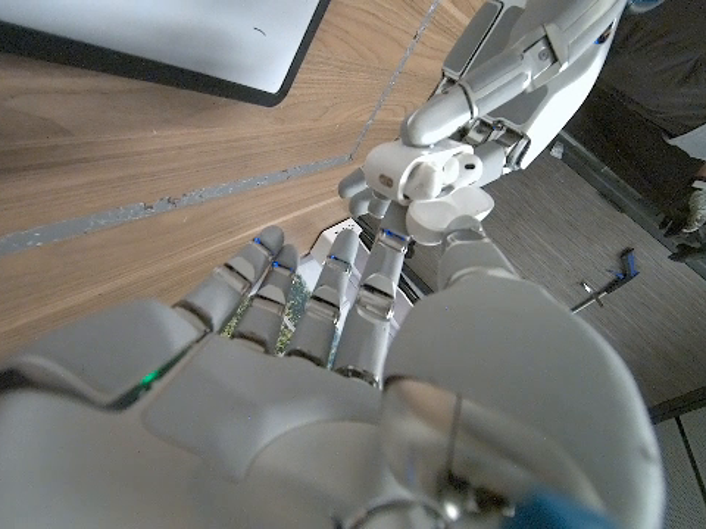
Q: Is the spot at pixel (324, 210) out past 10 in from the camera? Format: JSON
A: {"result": true}
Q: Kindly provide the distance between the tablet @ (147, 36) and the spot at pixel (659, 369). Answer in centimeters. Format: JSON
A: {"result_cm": 235.1}
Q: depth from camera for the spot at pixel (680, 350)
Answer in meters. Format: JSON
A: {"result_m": 1.683}
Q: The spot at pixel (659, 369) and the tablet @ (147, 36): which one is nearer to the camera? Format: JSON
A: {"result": "tablet @ (147, 36)"}
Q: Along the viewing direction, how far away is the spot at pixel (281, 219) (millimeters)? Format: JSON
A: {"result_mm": 535}
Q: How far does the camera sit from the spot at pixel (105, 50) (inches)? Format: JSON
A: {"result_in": 7.1}
